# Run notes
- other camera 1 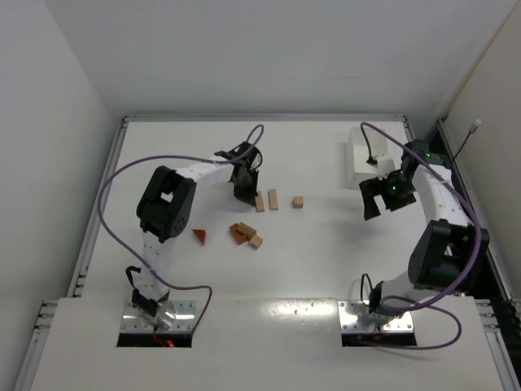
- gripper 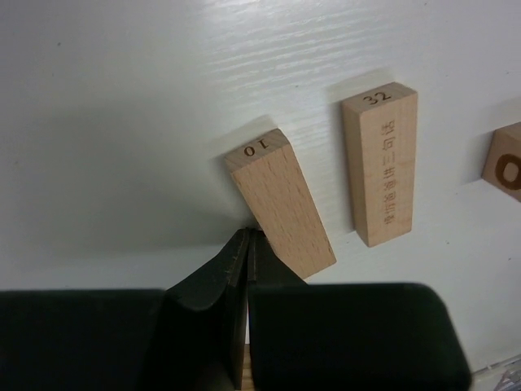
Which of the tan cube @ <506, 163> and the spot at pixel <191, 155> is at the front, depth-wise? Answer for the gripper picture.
The spot at pixel <191, 155>.
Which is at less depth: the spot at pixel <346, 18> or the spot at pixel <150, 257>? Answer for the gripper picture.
The spot at pixel <346, 18>.
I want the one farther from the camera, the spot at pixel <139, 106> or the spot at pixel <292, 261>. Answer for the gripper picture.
The spot at pixel <292, 261>.
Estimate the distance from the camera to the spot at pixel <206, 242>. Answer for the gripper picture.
~14.6 centimeters.
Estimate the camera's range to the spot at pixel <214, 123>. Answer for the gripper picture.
~11.6 centimeters.
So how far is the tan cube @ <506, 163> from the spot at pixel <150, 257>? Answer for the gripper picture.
~17.7 centimeters.
